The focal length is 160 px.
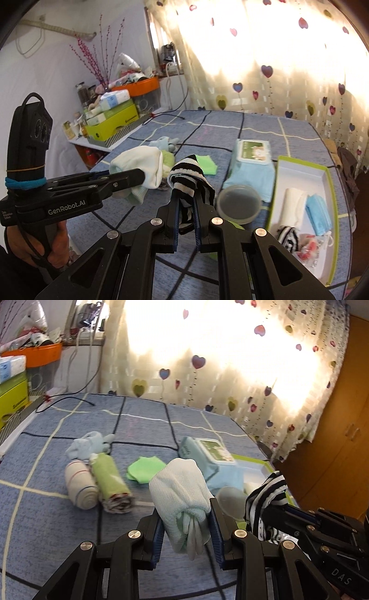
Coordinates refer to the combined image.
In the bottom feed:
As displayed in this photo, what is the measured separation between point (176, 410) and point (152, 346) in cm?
28.1

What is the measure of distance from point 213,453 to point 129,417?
0.287 meters

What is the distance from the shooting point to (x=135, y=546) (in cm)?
6.8

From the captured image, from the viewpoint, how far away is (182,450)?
37.6 cm

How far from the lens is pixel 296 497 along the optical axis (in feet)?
3.067

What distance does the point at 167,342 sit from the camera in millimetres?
552

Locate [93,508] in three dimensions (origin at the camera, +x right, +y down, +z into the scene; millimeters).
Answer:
(-143, 89, 213)

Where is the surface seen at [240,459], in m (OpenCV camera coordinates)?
(0.152, 0.024, 0.426)

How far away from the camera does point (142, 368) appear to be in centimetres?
56.7

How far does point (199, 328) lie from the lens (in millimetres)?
554

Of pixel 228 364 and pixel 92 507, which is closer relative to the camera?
pixel 92 507

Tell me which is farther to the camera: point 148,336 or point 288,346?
point 288,346

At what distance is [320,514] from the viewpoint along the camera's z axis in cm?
11.3

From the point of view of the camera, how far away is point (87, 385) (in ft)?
1.766

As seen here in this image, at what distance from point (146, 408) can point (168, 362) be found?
0.218 metres

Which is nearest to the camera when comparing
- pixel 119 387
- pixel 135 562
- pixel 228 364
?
pixel 135 562

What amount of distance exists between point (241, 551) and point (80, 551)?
0.261 ft
